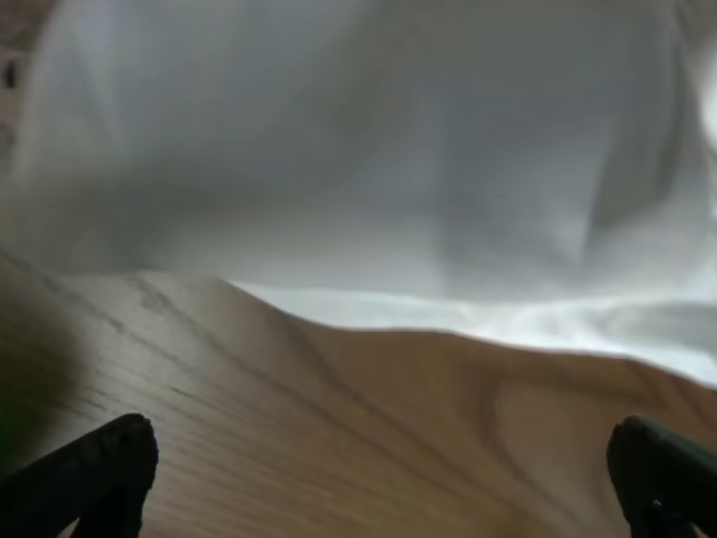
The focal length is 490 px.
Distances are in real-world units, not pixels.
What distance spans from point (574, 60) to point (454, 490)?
189mm

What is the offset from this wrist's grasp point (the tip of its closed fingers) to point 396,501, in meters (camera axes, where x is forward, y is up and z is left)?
(0.127, -0.073, -0.013)

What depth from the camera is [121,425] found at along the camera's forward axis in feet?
0.288

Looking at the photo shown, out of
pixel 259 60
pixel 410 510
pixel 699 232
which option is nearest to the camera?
pixel 259 60

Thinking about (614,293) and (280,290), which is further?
(614,293)

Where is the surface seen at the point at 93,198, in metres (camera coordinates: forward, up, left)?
(0.140, 0.020, 0.074)

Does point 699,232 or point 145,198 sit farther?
point 699,232

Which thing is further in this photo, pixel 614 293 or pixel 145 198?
pixel 614 293

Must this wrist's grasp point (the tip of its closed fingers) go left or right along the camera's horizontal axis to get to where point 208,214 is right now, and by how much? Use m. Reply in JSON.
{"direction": "left", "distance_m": 0.049}

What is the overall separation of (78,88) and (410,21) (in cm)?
8.9

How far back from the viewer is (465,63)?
141mm

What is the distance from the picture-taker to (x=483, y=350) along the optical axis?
0.191 meters

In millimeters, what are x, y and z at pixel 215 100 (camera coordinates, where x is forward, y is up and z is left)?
(134, 46, 39)

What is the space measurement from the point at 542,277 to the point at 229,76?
0.126m

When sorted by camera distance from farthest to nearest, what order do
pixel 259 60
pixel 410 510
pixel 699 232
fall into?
pixel 410 510
pixel 699 232
pixel 259 60

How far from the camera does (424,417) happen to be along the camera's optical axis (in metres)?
0.202

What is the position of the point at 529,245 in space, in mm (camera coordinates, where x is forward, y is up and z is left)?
(171, 8, -62)

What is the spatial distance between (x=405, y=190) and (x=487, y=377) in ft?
0.295

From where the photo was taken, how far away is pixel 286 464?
19.9 centimetres

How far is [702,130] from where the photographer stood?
16.2cm

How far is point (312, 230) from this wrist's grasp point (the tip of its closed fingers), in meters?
0.079

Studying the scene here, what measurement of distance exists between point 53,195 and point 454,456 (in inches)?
7.18

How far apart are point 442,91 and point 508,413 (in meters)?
0.140

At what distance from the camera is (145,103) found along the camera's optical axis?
0.132 m

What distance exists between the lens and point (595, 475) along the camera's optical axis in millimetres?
242

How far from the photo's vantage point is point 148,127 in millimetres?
135

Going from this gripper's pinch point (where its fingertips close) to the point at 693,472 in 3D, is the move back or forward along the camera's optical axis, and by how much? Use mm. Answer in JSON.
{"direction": "back", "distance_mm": 26}
